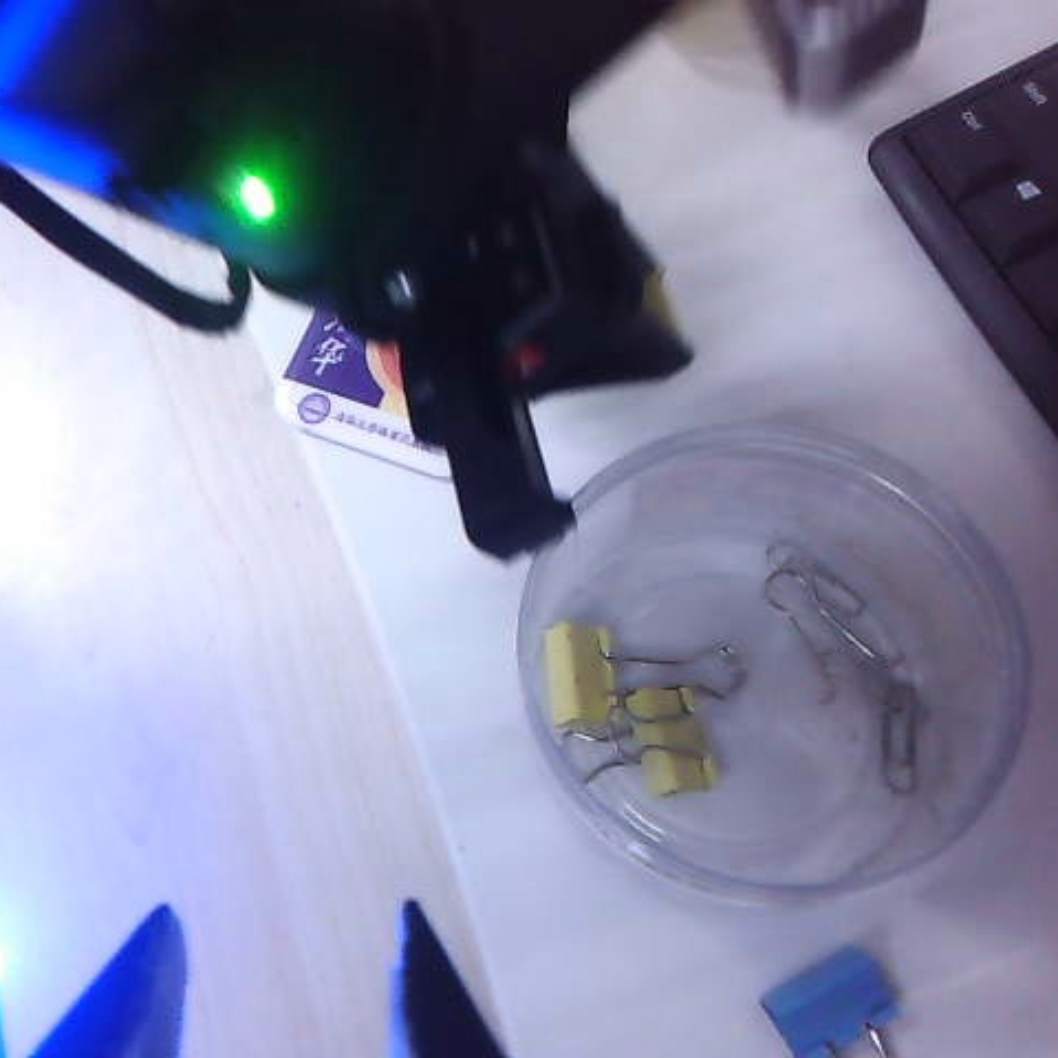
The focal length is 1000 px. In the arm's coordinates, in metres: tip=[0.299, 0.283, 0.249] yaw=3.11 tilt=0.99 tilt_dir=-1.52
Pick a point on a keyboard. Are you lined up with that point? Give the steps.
Keyboard: pixel (981, 170)
Going straight down, the gripper lands at: (440, 966)
Error right in the picture ~ 0.156 m
Error up in the picture ~ 0.208 m
Picture right, in the arm's axes = (cos(yaw), sin(yaw)) = (cos(3.11), sin(3.11)) = (-1.000, 0.032)
Picture up, in the arm's axes = (-sin(yaw), cos(yaw)) = (-0.032, -1.000)
Move = error right * picture right + error up * picture up = 0.156 * (-1.000, 0.032) + 0.208 * (-0.032, -1.000) = (-0.163, -0.203) m
Goal = tip + move = (0.299, 0.283) + (-0.163, -0.203) = (0.136, 0.080) m
Length of the move = sqrt((-0.163)**2 + (-0.203)**2) = 0.260 m
Lined up (within 0.02 m)? 0.260 >= 0.02, so no
